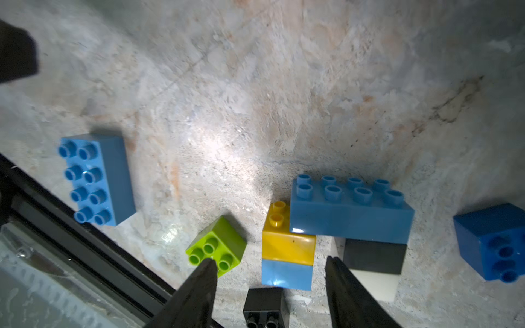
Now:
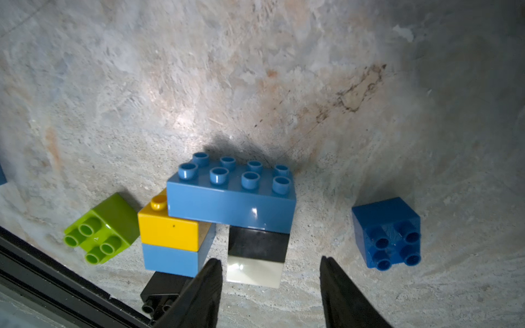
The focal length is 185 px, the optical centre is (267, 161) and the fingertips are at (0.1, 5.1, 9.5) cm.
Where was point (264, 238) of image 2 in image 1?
[380, 252]
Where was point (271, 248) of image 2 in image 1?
[386, 260]
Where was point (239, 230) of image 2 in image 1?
[355, 242]
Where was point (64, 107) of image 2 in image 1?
[189, 147]
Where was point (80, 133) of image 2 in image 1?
[198, 166]
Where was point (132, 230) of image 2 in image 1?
[237, 248]
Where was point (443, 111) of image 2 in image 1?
out of view
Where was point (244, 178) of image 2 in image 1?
[359, 193]
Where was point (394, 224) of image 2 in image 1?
[515, 231]
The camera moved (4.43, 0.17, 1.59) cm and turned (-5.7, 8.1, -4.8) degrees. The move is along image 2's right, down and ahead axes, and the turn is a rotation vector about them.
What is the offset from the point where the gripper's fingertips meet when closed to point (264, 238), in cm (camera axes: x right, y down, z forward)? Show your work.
Match in image 1: (380, 252)
Lens distortion: small
Corrected for the turn = (380, 252) rotated by (5.7, -8.1, 4.8) degrees = (337, 232)
Disparity in x = 337 − 264 = 73 px
Pixels from centre = 337 − 267 = 70 px
Depth = (focal length × move right − pixels from centre × move ahead) ÷ disparity = (185 × 4.43 − 70 × 1.59) ÷ 73 = (819.55 − 111.3) ÷ 73 = 708.25 ÷ 73 = 9.7 cm
Right of the camera ≈ -0.2 cm
Down from the camera ≈ 3.8 cm
From the fingertips = (right, down, depth) − fingertips = (-0.2, 3.8, 9.7) − (0.1, 5.1, 9.5) = (-0.3, -1.3, 0.2) cm
Between the fingers? maybe
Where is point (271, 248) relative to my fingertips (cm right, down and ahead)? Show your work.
Match in image 1: (386, 260)
Lens distortion: small
Corrected for the turn = (386, 260) rotated by (5.7, -8.1, 4.8) degrees = (341, 239)
Disparity in x = 341 − 271 = 70 px
Pixels from centre = 341 − 267 = 74 px
Depth = (focal length × move right − pixels from centre × move ahead) ÷ disparity = (185 × 4.43 − 74 × 1.59) ÷ 70 = (819.55 − 117.66) ÷ 70 = 701.89 ÷ 70 = 10.0 cm
Right of the camera ≈ 0.2 cm
Down from the camera ≈ 4.4 cm
From the fingertips = (right, down, depth) − fingertips = (0.2, 4.4, 10.0) − (0.1, 5.1, 9.5) = (0.1, -0.7, 0.5) cm
Between the fingers? maybe
